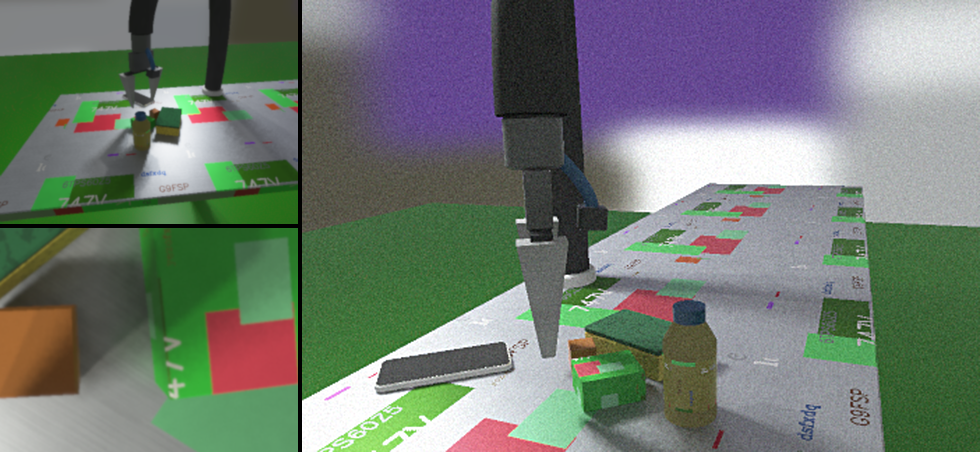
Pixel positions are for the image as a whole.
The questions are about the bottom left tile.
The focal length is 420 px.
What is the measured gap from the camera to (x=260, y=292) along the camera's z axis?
0.133 meters

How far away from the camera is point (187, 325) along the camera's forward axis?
130 mm

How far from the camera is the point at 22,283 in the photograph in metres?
0.152

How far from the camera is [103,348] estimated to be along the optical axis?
15.9cm
